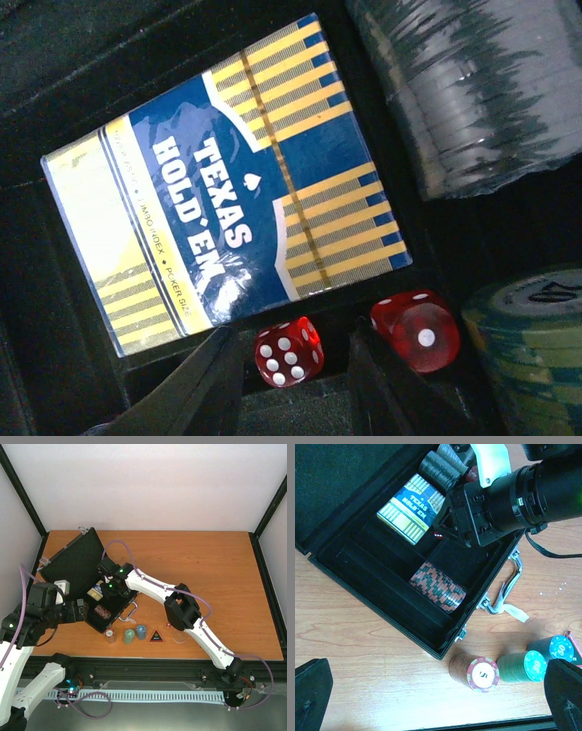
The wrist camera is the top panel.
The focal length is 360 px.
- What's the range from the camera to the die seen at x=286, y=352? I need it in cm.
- From the viewpoint of this photo, the die seen at x=286, y=352 is 9.8cm away.
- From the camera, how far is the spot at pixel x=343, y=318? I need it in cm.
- Seen from the camera, the spot at pixel x=343, y=318 lies at a depth of 10.1cm.
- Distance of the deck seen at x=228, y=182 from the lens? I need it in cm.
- Along the camera's viewing axis, the deck seen at x=228, y=182 is 9.2cm out.
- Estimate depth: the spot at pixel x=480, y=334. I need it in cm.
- From the viewpoint of this photo, the spot at pixel x=480, y=334 is 7.3cm away.
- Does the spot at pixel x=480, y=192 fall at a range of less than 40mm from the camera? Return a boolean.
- False
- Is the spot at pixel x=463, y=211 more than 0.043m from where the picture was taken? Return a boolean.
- True
